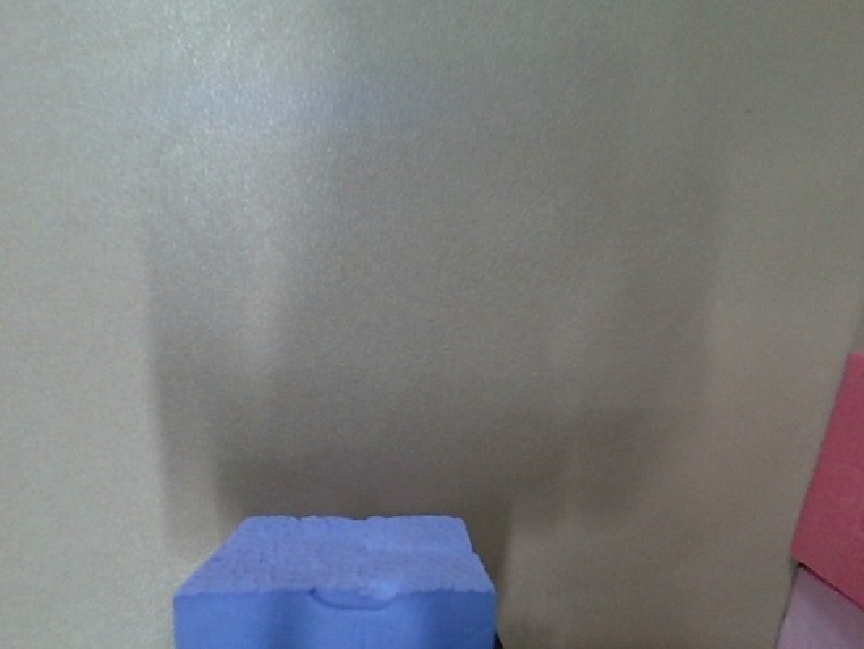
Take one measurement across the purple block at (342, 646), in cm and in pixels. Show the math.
True size ≈ 5.4 cm
Endpoints: (177, 646), (492, 646)
Apparent size = 492 - 177 = 315 px
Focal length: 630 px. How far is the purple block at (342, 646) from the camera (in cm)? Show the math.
Depth = focal length · true size / apparent size = 630 · 5.4 / 315 = 10.8 cm
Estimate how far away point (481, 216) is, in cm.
15.9
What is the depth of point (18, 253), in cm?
15.5
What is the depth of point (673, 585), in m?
0.176
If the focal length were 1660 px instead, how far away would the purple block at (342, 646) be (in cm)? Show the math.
Depth = focal length · true size / apparent size = 1660 · 5.4 / 315 = 28.5 cm
